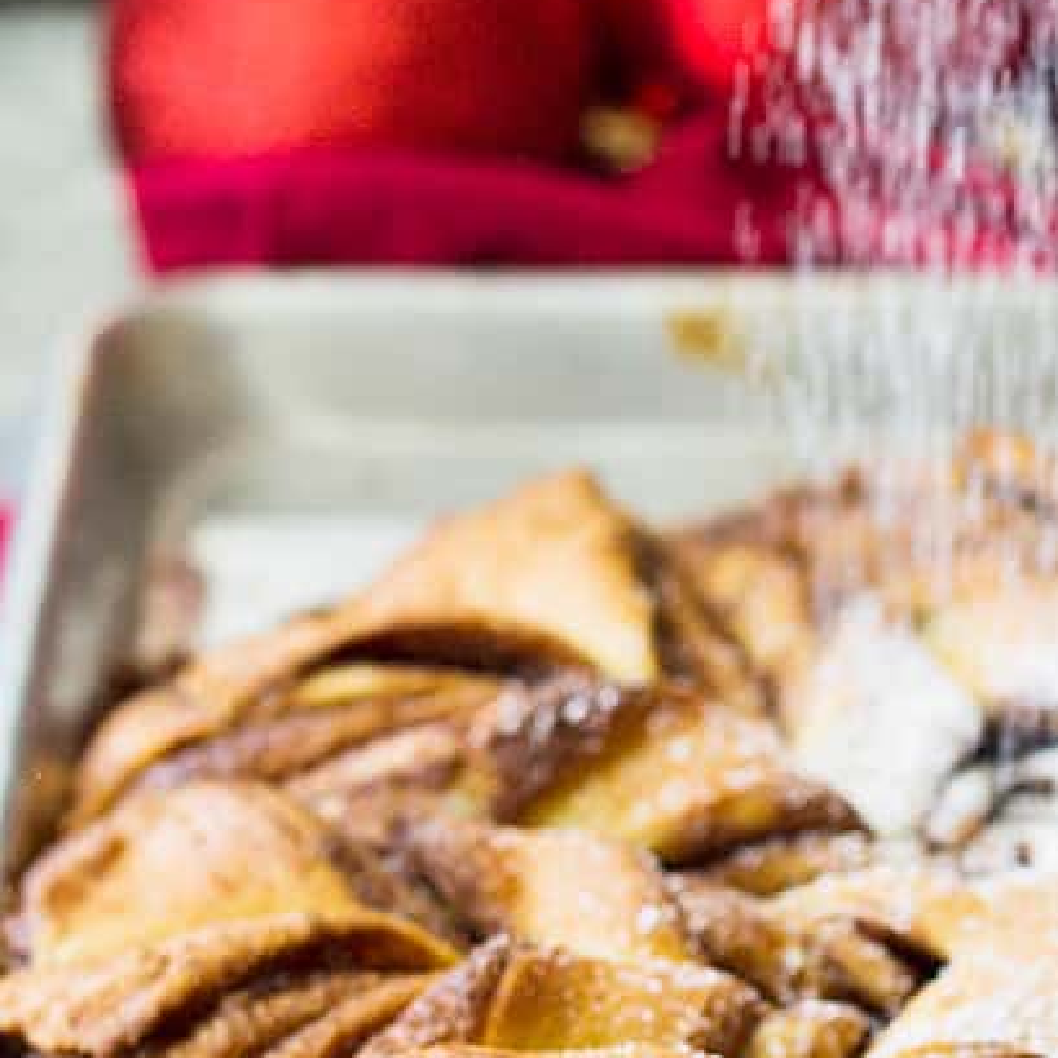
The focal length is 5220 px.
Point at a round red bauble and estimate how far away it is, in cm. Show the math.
Position in the image: (345, 9)
Edge pixels: (112, 9), (585, 14)
Apparent span = sqrt((585 - 112)**2 + (14 - 9)**2) = 473 px
True span ~ 7.9 cm
Depth = focal length * true span / apparent span = 5220 * 7.9 / 473 = 87.2 cm
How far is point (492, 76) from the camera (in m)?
0.875
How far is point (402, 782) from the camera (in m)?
0.723
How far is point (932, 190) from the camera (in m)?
0.838
